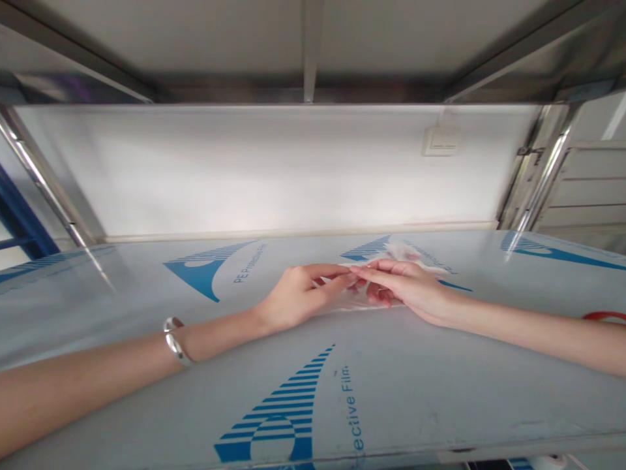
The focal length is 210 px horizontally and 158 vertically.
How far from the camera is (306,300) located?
204 millimetres

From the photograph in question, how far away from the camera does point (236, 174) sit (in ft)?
1.894

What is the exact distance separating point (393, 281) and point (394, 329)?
0.064 metres

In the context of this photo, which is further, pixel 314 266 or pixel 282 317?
pixel 314 266

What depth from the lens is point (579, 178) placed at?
0.598 m

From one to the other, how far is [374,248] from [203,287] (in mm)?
344

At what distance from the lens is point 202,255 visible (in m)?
0.459

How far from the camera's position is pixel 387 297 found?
0.835ft

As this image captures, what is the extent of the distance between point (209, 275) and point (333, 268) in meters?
0.236

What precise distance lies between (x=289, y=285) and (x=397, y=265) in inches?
5.24

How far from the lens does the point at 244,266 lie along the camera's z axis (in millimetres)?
389

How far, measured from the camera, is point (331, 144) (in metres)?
0.556

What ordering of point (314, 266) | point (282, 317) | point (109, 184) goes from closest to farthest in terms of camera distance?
point (282, 317)
point (314, 266)
point (109, 184)

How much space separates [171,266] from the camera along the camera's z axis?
407mm

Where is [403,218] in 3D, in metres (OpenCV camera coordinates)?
(0.279, -0.067, 0.626)

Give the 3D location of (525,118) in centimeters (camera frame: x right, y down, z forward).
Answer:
(56.9, -41.5, 53.5)

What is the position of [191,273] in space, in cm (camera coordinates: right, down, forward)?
(-21.2, 8.9, 37.4)

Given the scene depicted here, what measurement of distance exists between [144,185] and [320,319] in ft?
2.110

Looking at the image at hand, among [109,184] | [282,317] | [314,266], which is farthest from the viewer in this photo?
[109,184]

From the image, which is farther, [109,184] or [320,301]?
[109,184]

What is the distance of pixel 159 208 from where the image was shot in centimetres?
59.3

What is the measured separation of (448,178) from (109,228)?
968 mm
